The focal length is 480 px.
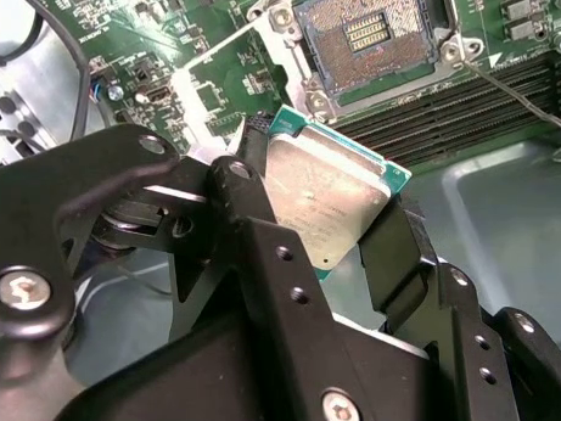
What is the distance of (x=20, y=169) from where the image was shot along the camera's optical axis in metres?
0.084

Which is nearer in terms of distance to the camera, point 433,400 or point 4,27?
point 433,400

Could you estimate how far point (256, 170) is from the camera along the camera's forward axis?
0.408ft

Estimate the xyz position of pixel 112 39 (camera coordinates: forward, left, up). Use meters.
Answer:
(0.243, 0.085, 0.086)

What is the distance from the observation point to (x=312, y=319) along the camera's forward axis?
7.8 cm

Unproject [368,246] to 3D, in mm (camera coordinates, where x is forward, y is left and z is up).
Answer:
(155, -28, -11)

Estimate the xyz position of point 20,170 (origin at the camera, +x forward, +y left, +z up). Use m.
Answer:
(0.084, 0.045, 0.007)

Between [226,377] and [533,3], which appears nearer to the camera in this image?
[226,377]

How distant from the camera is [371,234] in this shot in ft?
0.511

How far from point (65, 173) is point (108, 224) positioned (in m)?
0.020

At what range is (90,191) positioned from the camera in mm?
88

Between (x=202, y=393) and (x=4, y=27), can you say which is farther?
(x=4, y=27)

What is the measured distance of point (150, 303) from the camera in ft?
0.981

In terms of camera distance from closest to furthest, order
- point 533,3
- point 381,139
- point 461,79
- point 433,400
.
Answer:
point 433,400 < point 533,3 < point 461,79 < point 381,139

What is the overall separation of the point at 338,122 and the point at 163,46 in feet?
0.326

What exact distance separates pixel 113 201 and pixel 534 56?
228mm

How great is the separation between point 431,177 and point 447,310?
0.182 m

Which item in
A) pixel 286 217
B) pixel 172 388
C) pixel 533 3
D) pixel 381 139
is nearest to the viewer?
pixel 172 388

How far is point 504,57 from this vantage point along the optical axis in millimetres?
239

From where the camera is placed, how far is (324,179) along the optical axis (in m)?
0.147

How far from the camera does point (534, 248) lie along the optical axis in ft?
0.708

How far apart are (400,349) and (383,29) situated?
181mm
